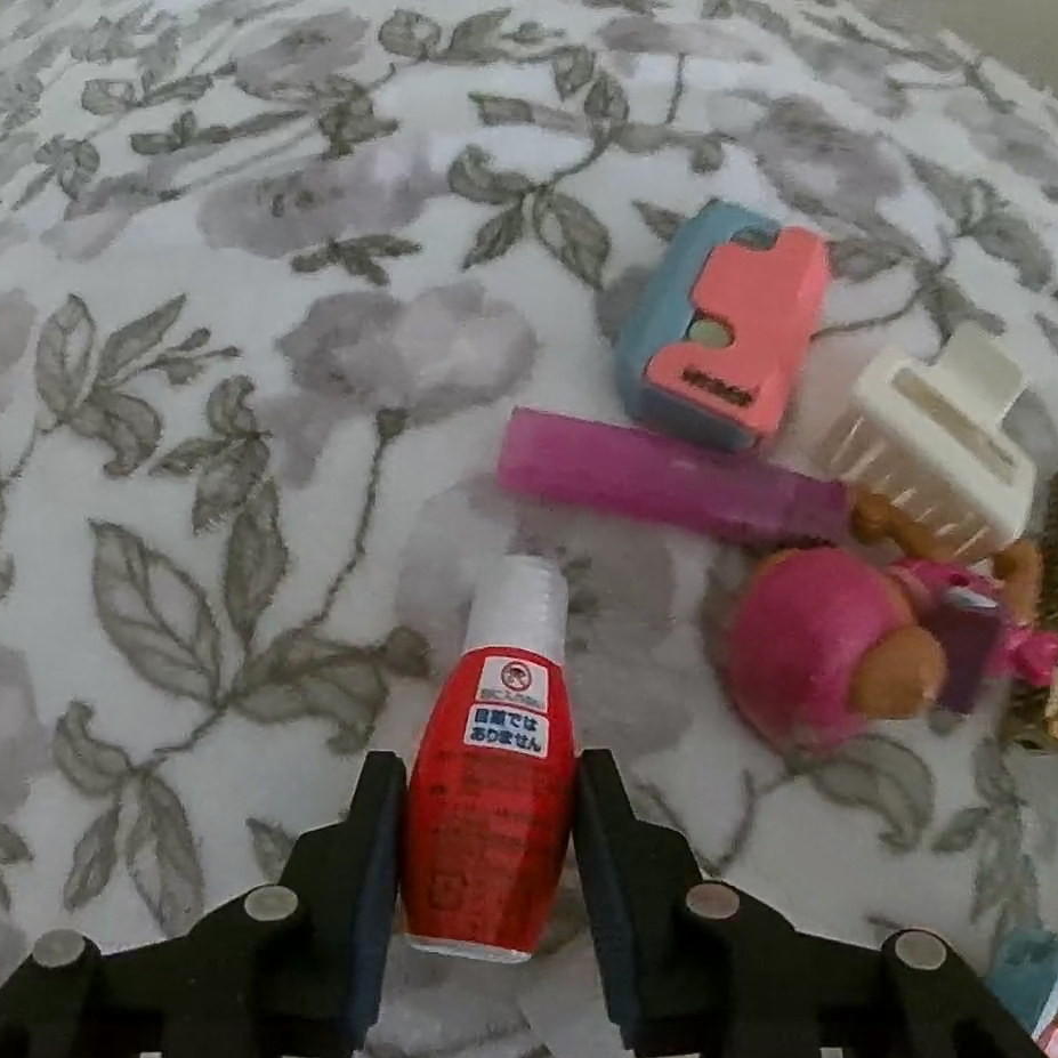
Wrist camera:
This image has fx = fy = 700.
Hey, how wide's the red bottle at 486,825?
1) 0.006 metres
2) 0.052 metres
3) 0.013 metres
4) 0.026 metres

4

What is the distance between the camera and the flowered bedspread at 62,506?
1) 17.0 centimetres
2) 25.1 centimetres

1

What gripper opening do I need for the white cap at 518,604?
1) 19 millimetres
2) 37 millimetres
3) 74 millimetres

1

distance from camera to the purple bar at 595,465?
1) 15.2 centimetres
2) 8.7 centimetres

1

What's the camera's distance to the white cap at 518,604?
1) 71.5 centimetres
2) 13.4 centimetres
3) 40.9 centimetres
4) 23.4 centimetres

2

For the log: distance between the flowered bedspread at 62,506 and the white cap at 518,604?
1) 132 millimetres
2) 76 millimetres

1

